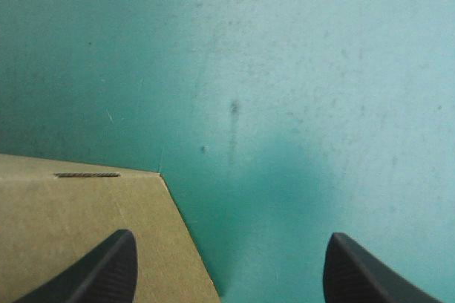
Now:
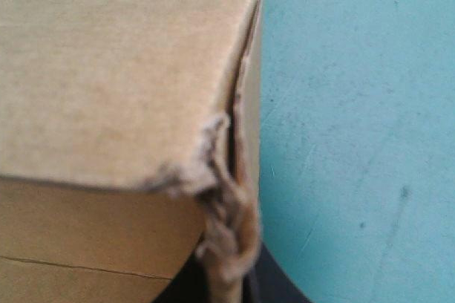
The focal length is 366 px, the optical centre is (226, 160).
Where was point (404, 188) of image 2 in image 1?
[233, 103]
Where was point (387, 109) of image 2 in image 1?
[200, 26]
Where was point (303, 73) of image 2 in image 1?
[112, 8]
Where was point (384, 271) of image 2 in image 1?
[231, 188]
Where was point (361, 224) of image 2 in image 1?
[202, 148]
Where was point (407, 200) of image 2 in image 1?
[237, 115]
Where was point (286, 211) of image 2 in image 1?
[132, 154]
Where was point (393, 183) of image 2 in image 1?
[221, 100]
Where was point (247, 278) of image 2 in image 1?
on the gripper
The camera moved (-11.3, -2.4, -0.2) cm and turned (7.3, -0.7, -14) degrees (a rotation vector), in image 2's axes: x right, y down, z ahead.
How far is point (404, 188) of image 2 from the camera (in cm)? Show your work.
Same point in image 1: (233, 103)
Lens distortion: small
With the camera's turn undone = (233, 103) rotated by (-7.3, 0.7, 14) degrees = (245, 153)
Disparity in x = 245 − 404 = -159 px
Pixels from centre = 245 − 226 = 19 px
Depth = (focal length × move right − pixels from centre × move ahead) / disparity = (366 × (-11.3) − 19 × (-0.2)) / (-159) = (-4135.8 − (-3.8)) / (-159) = -4132 / (-159) = 26.0 cm
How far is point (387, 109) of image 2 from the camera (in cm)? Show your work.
Same point in image 1: (200, 26)
Lens distortion: small
With the camera's turn undone = (200, 26) rotated by (-7.3, 0.7, 14) degrees = (232, 75)
Disparity in x = 232 − 387 = -155 px
Pixels from centre = 232 − 226 = 6 px
Depth = (focal length × move right − pixels from centre × move ahead) / disparity = (366 × (-11.3) − 6 × (-0.2)) / (-155) = (-4135.8 − (-1.2)) / (-155) = -4134.6 / (-155) = 26.7 cm
